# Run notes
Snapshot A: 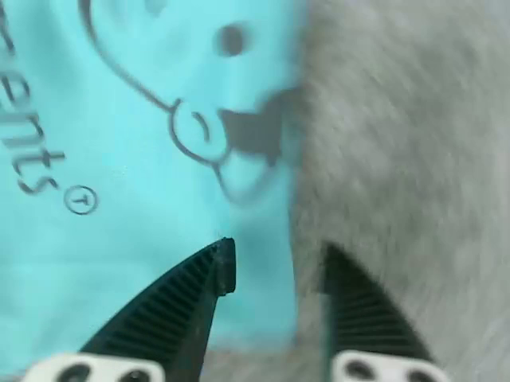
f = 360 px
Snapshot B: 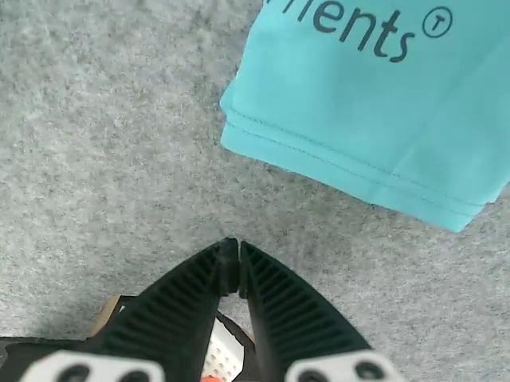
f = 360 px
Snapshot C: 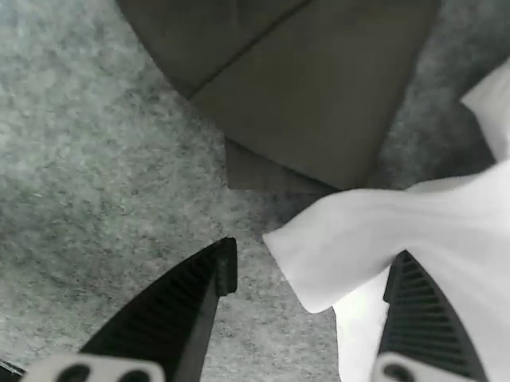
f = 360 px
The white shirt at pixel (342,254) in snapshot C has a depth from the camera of 5 inches.
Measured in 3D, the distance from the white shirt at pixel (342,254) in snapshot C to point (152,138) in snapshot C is 3 inches.
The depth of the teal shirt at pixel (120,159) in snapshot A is 6 inches.
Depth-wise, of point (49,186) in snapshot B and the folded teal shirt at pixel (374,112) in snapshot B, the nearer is the folded teal shirt at pixel (374,112) in snapshot B.
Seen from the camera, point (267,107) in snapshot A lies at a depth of 6 inches.
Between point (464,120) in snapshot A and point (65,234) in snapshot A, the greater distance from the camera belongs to point (464,120) in snapshot A.
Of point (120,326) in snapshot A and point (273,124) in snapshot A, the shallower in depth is point (120,326) in snapshot A.
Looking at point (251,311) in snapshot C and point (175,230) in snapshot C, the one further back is point (251,311) in snapshot C.
